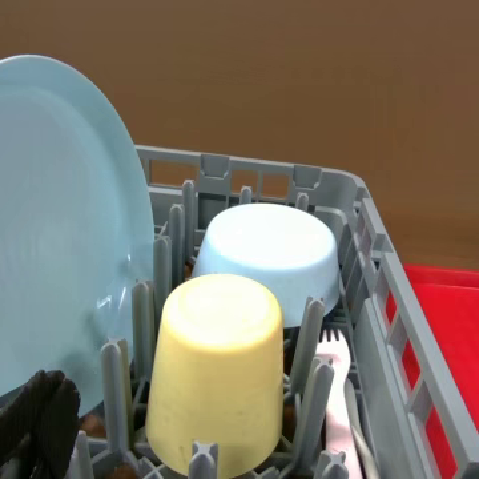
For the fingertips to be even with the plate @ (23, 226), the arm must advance 13cm.
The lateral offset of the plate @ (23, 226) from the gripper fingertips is 14cm left.
